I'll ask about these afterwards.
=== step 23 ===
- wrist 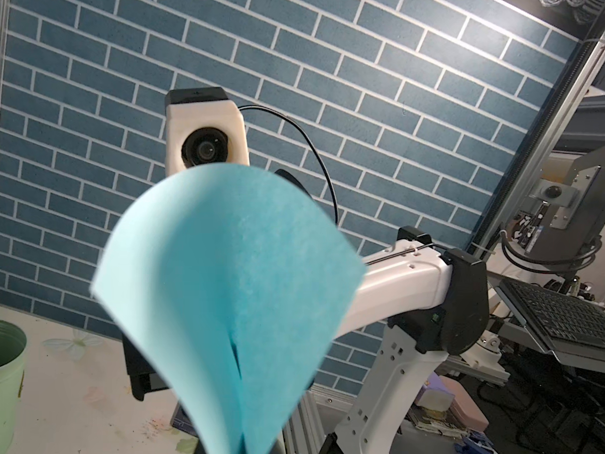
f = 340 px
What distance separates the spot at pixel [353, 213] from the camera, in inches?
28.7 inches
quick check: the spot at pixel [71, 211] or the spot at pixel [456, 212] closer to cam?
the spot at pixel [71, 211]
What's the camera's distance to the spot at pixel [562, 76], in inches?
28.6 inches
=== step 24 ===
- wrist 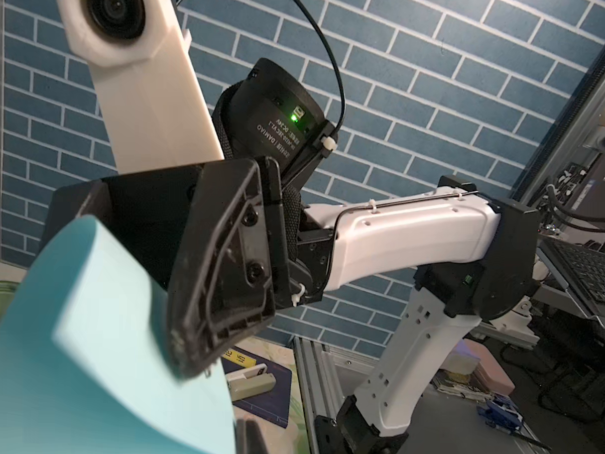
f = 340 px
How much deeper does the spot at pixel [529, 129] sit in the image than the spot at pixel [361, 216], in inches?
15.8 inches
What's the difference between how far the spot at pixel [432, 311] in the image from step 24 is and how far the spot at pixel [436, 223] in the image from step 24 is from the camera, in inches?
4.2 inches
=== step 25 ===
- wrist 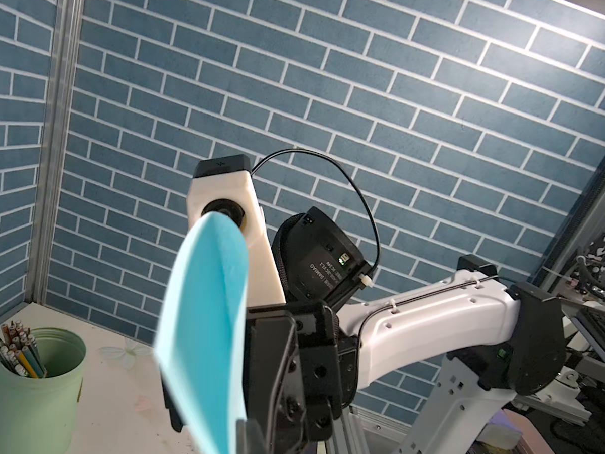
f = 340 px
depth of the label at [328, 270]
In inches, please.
10.1 inches
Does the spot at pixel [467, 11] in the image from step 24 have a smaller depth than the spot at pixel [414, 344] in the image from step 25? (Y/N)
N
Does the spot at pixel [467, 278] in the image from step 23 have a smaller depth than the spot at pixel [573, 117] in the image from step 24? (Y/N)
Y
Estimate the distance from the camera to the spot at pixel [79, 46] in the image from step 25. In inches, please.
22.8 inches
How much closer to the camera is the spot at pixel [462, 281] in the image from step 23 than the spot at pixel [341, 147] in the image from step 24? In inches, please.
10.6 inches
